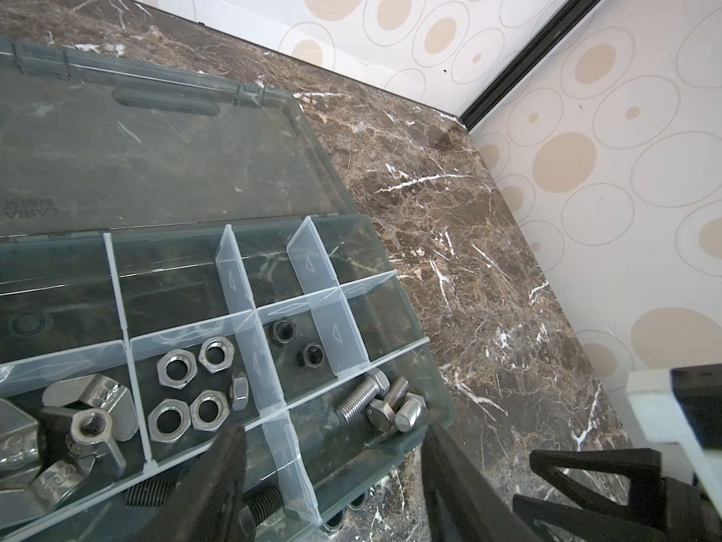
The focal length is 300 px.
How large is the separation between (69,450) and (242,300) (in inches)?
4.71

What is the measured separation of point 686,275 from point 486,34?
501 mm

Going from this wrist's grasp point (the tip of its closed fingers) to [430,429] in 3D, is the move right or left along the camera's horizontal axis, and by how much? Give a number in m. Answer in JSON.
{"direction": "right", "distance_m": 0.030}

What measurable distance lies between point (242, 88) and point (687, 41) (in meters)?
0.66

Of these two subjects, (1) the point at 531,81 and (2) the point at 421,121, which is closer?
(2) the point at 421,121

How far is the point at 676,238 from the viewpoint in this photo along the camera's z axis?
51.9cm

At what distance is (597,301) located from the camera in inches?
23.46

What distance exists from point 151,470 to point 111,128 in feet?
0.88

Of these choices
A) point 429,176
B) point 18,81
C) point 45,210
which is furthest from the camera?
point 429,176

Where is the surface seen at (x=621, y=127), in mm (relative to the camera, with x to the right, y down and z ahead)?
(440, -229, 561)

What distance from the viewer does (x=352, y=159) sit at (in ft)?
1.40

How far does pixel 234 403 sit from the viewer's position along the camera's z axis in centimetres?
20.2

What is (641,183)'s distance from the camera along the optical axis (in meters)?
0.55

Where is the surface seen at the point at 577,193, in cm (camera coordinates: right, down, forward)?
(40.3, -13.6, 61.1)

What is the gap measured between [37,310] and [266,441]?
17.1 centimetres

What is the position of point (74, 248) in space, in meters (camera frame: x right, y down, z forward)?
(-0.171, -0.013, 0.166)

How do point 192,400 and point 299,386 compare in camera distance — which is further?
point 299,386

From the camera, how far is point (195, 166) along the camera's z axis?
0.28 m

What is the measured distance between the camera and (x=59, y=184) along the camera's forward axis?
211 millimetres

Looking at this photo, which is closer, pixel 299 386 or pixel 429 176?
pixel 299 386

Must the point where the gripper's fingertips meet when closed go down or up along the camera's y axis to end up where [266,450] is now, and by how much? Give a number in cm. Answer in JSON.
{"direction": "down", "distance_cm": 7.1}

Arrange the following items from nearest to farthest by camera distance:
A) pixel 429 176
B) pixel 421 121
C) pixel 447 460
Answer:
1. pixel 447 460
2. pixel 429 176
3. pixel 421 121

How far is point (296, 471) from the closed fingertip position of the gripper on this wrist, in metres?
0.11

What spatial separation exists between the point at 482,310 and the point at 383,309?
0.628 feet

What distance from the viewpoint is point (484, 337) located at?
418mm

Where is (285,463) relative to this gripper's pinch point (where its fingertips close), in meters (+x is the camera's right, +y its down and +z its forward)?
(-0.040, 0.066, 0.100)

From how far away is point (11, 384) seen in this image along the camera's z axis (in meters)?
0.14
